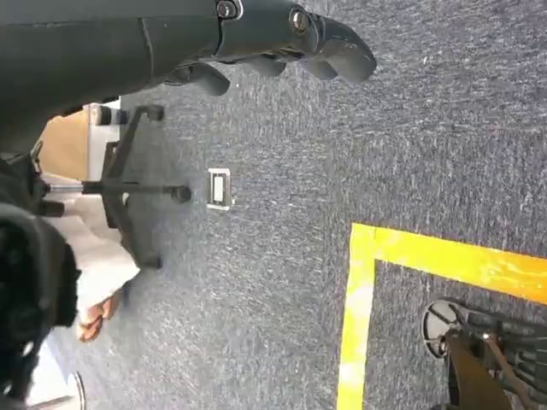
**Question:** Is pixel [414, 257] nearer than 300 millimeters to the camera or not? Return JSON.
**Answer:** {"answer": false}

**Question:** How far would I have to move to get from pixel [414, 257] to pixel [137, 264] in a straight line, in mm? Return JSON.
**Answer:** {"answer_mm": 928}

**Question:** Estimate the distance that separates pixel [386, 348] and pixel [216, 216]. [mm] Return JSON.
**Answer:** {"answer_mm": 511}

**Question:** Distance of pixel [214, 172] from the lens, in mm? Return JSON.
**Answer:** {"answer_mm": 923}

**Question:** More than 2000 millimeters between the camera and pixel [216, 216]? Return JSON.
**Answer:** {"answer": false}

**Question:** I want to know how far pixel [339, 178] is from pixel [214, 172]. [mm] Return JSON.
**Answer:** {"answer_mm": 381}

